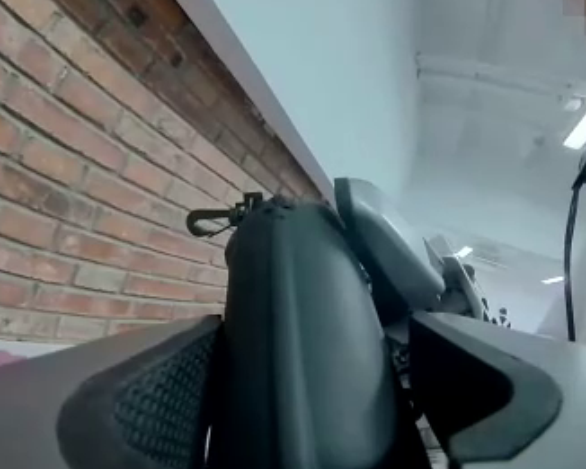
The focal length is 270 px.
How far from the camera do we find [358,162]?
3.867 feet

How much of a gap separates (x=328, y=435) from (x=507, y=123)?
271.7 centimetres

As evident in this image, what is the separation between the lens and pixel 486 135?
2.116 m

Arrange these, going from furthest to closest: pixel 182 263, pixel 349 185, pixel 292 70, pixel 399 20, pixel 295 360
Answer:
pixel 399 20 → pixel 182 263 → pixel 292 70 → pixel 349 185 → pixel 295 360

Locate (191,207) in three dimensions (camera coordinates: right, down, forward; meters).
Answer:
(-0.252, -0.062, 0.656)

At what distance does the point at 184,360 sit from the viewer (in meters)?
0.085

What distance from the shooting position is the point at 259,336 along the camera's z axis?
93 millimetres

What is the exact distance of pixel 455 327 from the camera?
89 mm

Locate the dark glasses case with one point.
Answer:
[286,313]

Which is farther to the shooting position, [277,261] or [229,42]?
[229,42]

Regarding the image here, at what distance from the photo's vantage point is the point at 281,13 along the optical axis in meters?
0.455

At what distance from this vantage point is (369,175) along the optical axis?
140.0cm

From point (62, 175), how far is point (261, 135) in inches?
21.14

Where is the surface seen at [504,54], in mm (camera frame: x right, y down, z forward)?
(1398, -1136, 1241)

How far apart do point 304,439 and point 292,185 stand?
0.991 metres

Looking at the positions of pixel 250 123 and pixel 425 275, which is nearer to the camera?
pixel 425 275

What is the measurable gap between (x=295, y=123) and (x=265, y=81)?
0.162 meters

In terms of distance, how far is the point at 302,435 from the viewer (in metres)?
0.074
